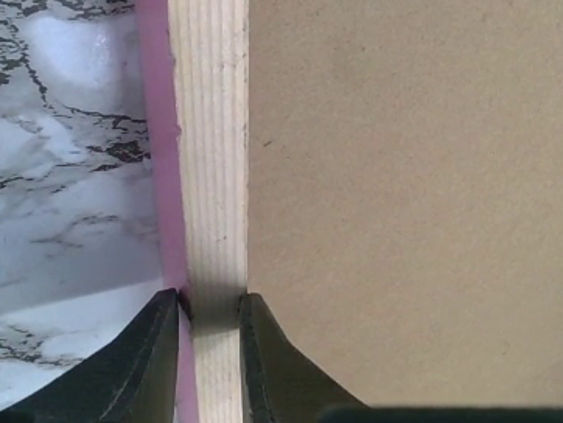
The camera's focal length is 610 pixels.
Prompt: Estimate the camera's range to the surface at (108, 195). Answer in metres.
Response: 0.137

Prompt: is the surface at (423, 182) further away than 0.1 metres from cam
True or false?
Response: true

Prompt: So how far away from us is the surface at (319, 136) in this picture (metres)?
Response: 0.152

